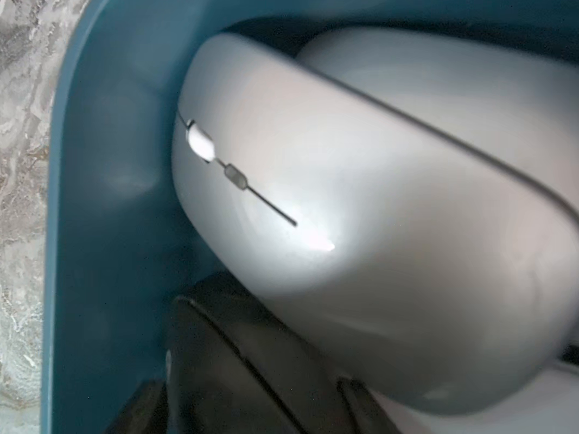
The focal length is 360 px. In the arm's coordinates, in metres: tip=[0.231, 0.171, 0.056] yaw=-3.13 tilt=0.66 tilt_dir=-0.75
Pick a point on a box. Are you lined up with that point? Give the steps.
Box: at (69, 208)
Spot straight below the gripper: (256, 398)
Offset right in the image ≈ -0.050 m
Offset up in the image ≈ 0.046 m
Image right, in the arm's axes = (cos(yaw), sin(yaw)) = (cos(-3.13), sin(-3.13)) = (-1.000, -0.012)
Image up, in the arm's axes = (-sin(yaw), cos(yaw)) = (0.012, -1.000)
Move = offset right · image right + offset up · image up = -0.050 · (-1.000, -0.012) + 0.046 · (0.012, -1.000) = (0.051, -0.045) m
Target = tip + move = (0.231, 0.171) + (0.051, -0.045) = (0.282, 0.126) m
Distance to move = √(0.051² + (-0.045)²) = 0.068 m
Lined up (within 0.02 m)? 0.068 ≥ 0.02, so no
